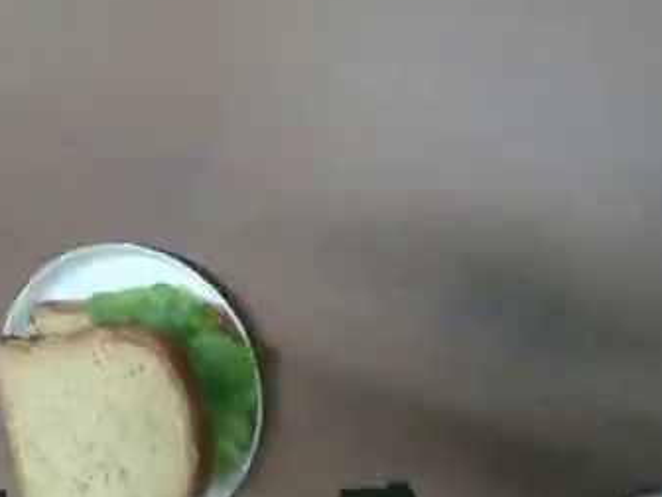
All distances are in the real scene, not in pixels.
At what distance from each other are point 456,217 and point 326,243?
0.242ft

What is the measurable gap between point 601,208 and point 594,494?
5.97 inches

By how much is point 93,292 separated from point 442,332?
218 mm

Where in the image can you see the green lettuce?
(215, 363)

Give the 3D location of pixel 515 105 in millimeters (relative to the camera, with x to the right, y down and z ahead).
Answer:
(95, -74, 415)

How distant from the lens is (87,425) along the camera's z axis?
0.42 m

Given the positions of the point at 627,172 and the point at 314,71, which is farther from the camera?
the point at 314,71

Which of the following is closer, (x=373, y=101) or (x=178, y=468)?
(x=178, y=468)

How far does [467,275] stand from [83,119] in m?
0.26

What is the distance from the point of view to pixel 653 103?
1.314 ft

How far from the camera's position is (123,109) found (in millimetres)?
468

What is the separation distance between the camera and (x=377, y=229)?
438mm

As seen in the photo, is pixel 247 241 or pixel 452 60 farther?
pixel 247 241

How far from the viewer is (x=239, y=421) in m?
0.43

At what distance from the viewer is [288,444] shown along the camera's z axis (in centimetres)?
46.2

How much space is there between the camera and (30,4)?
0.48m

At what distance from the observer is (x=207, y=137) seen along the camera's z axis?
0.46 m

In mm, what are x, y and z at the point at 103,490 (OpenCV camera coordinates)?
(-129, 138, 419)
